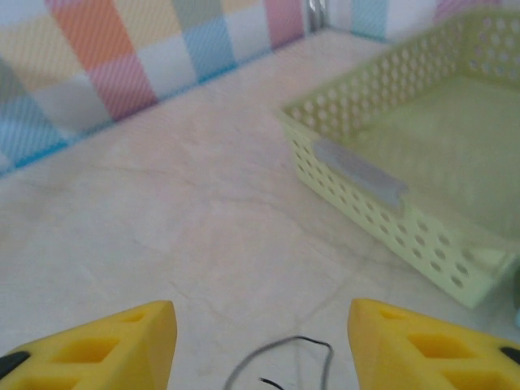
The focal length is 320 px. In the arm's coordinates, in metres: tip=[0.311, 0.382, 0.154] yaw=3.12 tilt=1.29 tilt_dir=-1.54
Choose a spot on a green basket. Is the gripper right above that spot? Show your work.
Green basket: pixel (382, 191)
Where the gripper would land: below the picture
Gap right in the picture: about 0.068 m
Gap up in the picture: about 0.102 m
Picture right, in the arm's axes = (cos(yaw), sin(yaw)) = (cos(3.12), sin(3.12)) = (-1.000, 0.022)
Picture up, in the arm's axes = (-sin(yaw), cos(yaw)) = (-0.022, -1.000)
Move = gap right * picture right + gap up * picture up = 0.068 * (-1.000, 0.022) + 0.102 * (-0.022, -1.000) = (-0.070, -0.101) m
Goal = tip + move = (0.311, 0.382) + (-0.070, -0.101) = (0.241, 0.281) m
Length of the move = sqrt((-0.070)^2 + (-0.101)^2) = 0.123 m
Lined up (within 0.02 m)? 0.123 >= 0.02, so no
